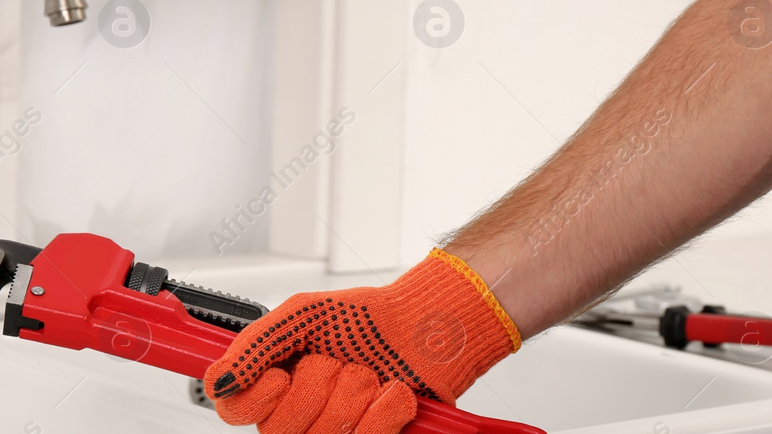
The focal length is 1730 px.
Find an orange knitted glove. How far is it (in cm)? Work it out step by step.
Pixel: (363, 364)
Edge pixels: (219, 414), (504, 310)
Size in the image = sqrt((504 - 219)**2 + (414 - 310)**2) = 303 px
Real size ~ 16.0 cm
Distance from the camera = focal length * real size / size in the image = 1730 * 16.0 / 303 = 91.4 cm
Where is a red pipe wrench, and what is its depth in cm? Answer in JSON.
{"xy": [175, 329], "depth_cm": 95.1}
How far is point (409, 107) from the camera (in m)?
1.64
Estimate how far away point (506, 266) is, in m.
0.94
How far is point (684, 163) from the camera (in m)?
0.91
